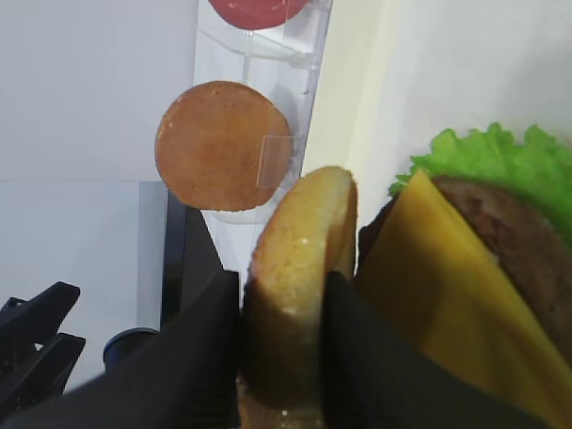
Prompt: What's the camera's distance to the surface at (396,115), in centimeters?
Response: about 22.2cm

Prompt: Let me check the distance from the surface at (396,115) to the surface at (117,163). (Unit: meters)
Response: about 0.623m

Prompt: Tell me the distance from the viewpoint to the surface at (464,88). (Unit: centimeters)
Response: about 18.0cm

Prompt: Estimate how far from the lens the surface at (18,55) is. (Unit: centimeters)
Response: about 64.4cm

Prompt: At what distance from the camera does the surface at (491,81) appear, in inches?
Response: about 6.6in

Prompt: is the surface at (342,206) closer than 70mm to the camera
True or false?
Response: false

